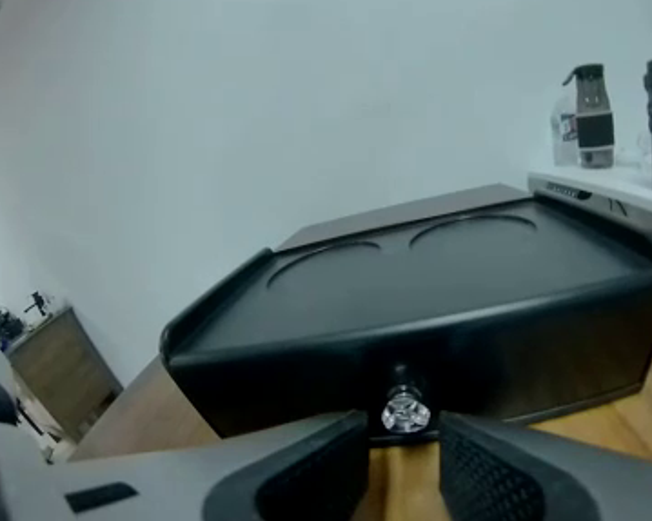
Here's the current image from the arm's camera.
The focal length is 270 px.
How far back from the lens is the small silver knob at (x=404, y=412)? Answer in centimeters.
Maybe 10.2 cm.
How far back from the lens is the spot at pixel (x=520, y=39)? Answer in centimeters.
Maybe 49.8 cm.
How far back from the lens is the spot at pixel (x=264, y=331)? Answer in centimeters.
Maybe 14.1 cm.
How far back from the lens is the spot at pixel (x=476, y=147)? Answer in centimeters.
Maybe 63.8 cm.
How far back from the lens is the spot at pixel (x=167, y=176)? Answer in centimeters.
Maybe 91.2 cm.
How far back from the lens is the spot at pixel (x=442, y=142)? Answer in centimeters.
Maybe 66.0 cm.
